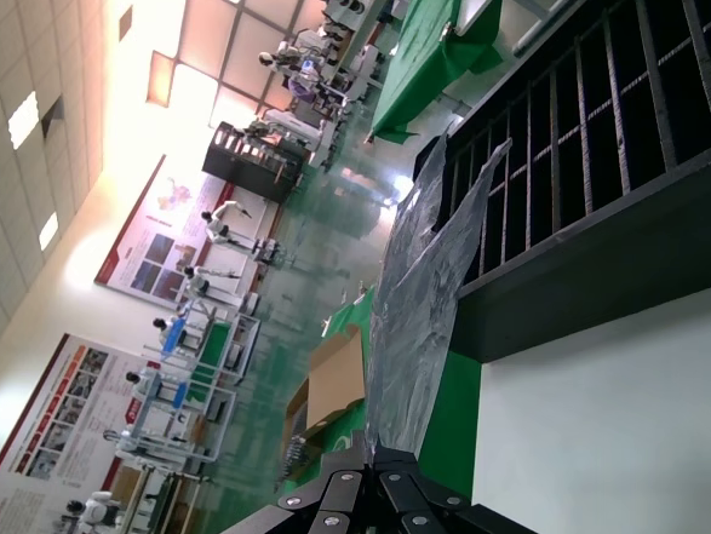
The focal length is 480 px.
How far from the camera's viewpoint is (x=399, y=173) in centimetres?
384.0

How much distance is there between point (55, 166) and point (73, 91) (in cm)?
103.8

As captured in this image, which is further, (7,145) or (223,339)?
(223,339)

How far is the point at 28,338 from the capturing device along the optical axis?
6.723 m

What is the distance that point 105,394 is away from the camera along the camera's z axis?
6.917 metres

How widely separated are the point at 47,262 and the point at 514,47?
7.325m

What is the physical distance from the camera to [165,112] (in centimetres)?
871.3

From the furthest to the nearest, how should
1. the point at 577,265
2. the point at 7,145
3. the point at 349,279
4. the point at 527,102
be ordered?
the point at 7,145 → the point at 349,279 → the point at 527,102 → the point at 577,265

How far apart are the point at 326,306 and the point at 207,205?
5082 mm

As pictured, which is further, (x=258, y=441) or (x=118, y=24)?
(x=118, y=24)

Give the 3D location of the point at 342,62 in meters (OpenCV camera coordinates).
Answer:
(-0.144, -2.183, 5.076)

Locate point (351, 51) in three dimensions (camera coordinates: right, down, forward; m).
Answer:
(-0.040, -2.269, 5.007)

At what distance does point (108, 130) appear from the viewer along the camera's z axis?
7.587 m

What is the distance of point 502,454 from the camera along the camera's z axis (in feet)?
1.945

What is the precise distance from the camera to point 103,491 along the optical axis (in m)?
6.504

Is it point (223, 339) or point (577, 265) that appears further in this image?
point (223, 339)

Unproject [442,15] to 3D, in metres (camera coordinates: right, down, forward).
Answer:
(0.317, -0.918, 1.736)

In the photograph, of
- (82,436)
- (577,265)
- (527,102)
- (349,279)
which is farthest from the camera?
(82,436)

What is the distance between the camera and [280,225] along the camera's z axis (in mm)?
8533

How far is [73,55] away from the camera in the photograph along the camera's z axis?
577.2 centimetres

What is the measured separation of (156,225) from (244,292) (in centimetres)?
189.0

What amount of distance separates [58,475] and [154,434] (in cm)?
148.1

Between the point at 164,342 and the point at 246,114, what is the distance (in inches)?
175.40
